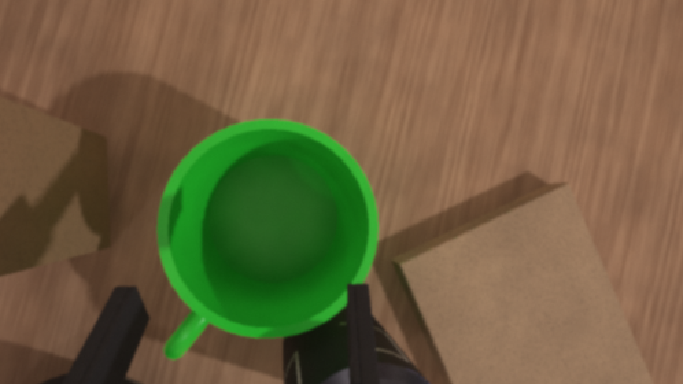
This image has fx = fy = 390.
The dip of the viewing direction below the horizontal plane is 81°.
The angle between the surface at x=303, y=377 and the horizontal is 90°.
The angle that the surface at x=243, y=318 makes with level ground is 89°.
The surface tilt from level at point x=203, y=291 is 90°.
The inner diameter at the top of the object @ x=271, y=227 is 8.6 cm.
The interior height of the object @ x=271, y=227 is 9.2 cm.
